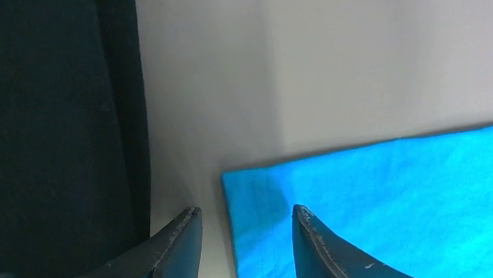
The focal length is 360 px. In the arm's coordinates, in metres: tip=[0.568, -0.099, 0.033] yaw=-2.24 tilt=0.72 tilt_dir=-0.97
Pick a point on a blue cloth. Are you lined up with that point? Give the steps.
Blue cloth: pixel (440, 205)
Spot straight below the gripper: (243, 211)
Gap right in the picture ≈ 0.103 m
Gap up in the picture ≈ -0.006 m
Picture right, in the arm's axes = (cos(yaw), sin(yaw)) = (cos(-2.24), sin(-2.24)) = (-0.620, -0.784)
Picture up, in the arm's axes = (-sin(yaw), cos(yaw)) = (0.784, -0.620)
Move = gap right · picture right + gap up · picture up = 0.103 · (-0.620, -0.784) + (-0.006) · (0.784, -0.620) = (-0.069, -0.077) m
Target = tip + move = (0.568, -0.099) + (-0.069, -0.077) = (0.499, -0.176) m
Distance to move = √((-0.069)² + (-0.077)²) = 0.103 m
Lined up (within 0.02 m)? 0.103 ≥ 0.02, so no
